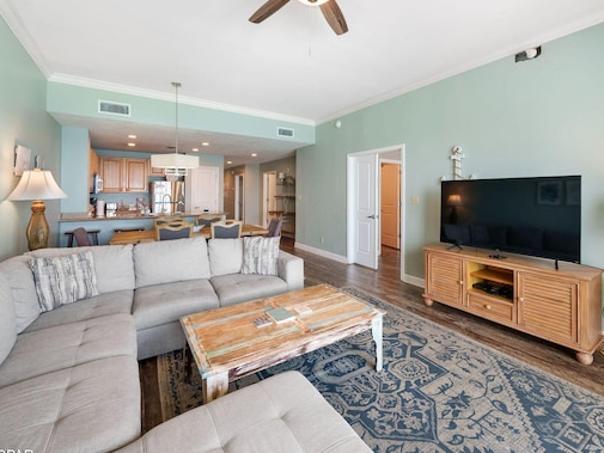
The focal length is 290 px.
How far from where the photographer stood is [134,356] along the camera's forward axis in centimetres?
178

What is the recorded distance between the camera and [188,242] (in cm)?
312

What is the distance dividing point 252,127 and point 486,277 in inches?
174

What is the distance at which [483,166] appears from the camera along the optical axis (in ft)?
10.3

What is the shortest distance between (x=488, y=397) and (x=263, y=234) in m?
3.60

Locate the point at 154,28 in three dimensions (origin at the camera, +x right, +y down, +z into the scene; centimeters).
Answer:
(-134, -185, 285)

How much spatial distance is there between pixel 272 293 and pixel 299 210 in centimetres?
428

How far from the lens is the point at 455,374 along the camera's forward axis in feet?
6.66

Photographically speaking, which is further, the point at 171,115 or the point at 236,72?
the point at 171,115

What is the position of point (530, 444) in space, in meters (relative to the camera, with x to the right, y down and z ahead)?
(1.22, 1.15, 1.44)

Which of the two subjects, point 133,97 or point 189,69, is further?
point 133,97

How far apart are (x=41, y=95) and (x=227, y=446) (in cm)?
463

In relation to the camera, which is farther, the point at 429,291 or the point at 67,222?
the point at 67,222

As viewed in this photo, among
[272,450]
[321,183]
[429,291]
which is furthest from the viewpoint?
[321,183]

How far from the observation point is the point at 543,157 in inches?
104

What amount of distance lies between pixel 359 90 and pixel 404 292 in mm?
3000

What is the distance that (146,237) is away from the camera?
13.9 feet

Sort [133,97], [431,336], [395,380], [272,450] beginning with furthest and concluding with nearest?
[133,97] → [431,336] → [395,380] → [272,450]

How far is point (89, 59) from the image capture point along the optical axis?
11.8ft

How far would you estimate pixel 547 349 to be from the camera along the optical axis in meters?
2.29

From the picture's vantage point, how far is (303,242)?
6.94 m

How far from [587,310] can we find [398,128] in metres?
3.13

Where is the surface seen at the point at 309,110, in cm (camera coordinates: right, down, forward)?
(17, -215, 537)
